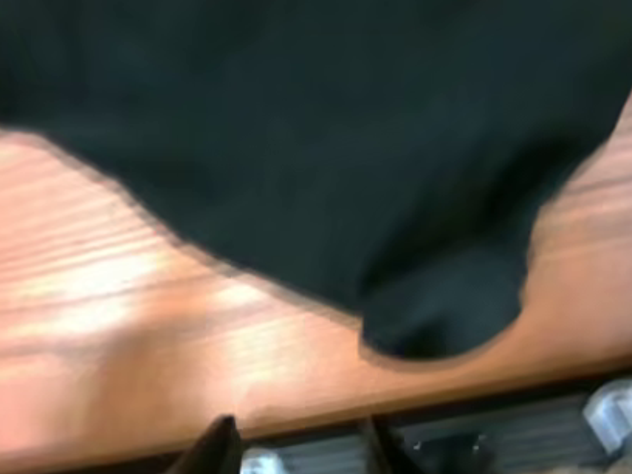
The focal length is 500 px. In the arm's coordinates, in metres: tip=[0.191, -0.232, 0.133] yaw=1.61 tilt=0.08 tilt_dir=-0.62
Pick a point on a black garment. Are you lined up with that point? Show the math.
Black garment: at (347, 124)
Where the gripper would land: (320, 176)
Gap right in the picture ≈ 0.011 m
Gap up in the picture ≈ 0.023 m
Picture right, in the arm's axes = (cos(yaw), sin(yaw)) = (cos(1.61), sin(1.61)) = (-0.039, 0.999)
Picture up, in the arm's axes = (-sin(yaw), cos(yaw)) = (-0.999, -0.039)
Move = gap right × picture right + gap up × picture up = 0.011 × (-0.039, 0.999) + 0.023 × (-0.999, -0.039) = (-0.023, 0.010) m
Target = tip + move = (0.191, -0.232) + (-0.023, 0.010) = (0.168, -0.222) m
Length of the move = √((-0.023)² + 0.010²) = 0.025 m
Lined up (within 0.02 m)? 0.025 ≥ 0.02, so no
